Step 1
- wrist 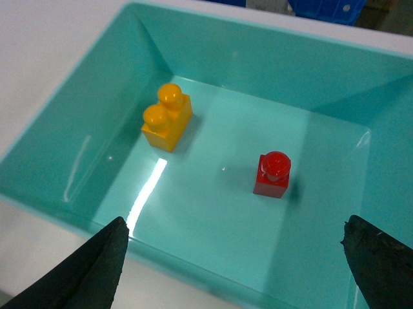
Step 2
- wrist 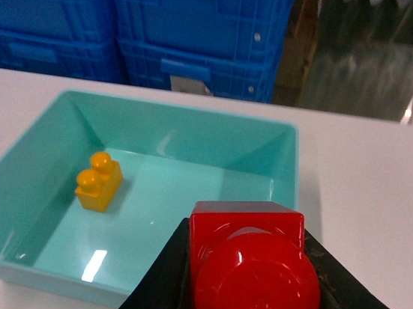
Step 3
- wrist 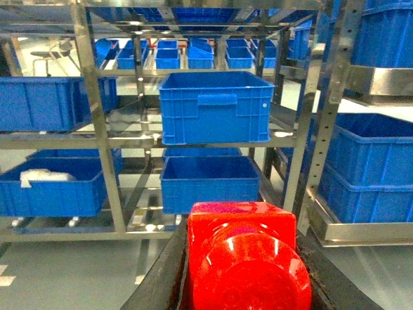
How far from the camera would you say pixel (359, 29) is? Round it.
roughly 33 inches
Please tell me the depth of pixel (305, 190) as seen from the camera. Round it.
roughly 42 inches
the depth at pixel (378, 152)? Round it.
roughly 36 inches
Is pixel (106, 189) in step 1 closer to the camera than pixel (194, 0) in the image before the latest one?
yes
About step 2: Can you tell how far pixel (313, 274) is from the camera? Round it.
roughly 3 inches
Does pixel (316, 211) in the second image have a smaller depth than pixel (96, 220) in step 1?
no
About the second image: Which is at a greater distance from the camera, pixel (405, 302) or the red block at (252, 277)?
pixel (405, 302)
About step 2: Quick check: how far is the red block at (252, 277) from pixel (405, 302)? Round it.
roughly 14 inches
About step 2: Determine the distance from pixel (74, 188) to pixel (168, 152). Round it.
roughly 5 inches
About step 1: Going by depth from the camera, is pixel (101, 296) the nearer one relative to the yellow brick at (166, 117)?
yes
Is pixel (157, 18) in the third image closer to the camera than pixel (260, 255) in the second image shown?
no
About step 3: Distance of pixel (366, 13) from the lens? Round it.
roughly 31 inches
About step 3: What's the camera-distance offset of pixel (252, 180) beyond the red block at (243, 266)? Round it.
roughly 43 inches
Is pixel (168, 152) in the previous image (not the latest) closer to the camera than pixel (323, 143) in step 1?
no
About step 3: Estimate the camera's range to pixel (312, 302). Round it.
roughly 3 inches
